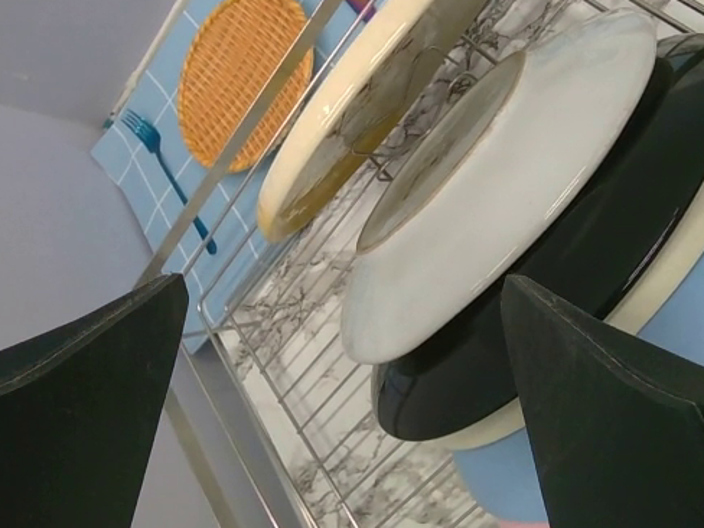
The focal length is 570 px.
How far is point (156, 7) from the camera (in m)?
0.656
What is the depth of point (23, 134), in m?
0.623
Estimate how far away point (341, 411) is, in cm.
44.6
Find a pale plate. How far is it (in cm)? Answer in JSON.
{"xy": [511, 155], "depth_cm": 20.9}
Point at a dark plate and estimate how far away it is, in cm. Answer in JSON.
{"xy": [453, 381], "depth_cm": 20.1}
